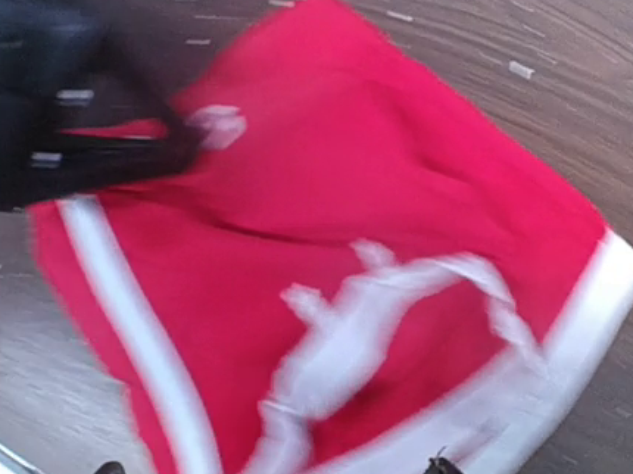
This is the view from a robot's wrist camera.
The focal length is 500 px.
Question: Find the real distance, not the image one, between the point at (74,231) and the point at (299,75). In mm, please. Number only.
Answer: 102

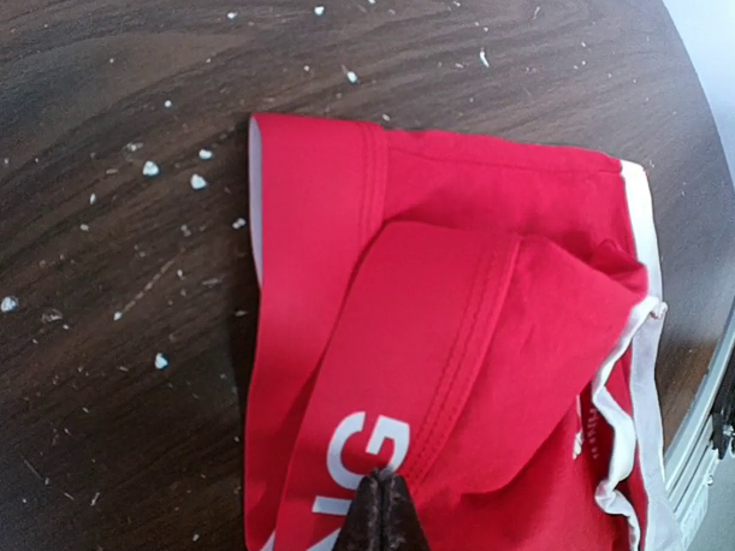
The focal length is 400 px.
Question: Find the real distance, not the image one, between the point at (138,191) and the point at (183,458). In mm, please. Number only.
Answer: 63

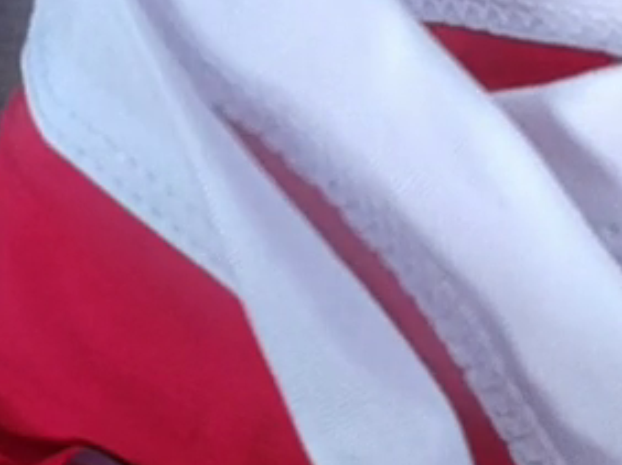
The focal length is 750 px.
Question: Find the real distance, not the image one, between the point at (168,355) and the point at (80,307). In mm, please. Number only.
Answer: 13

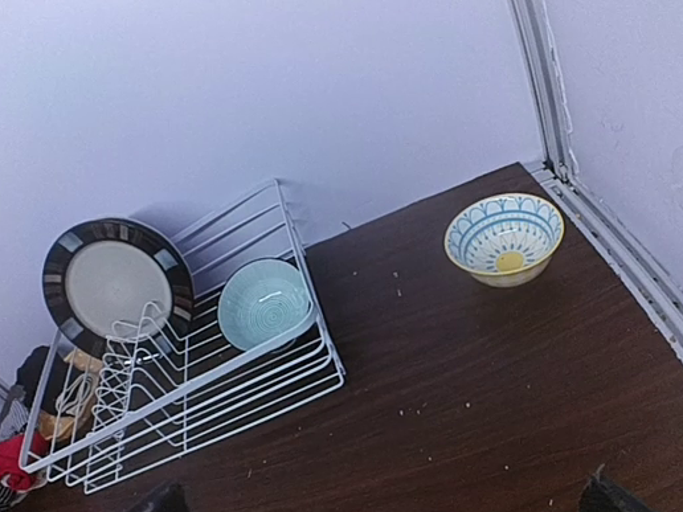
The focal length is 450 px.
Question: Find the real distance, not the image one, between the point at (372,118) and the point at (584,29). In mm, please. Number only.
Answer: 283

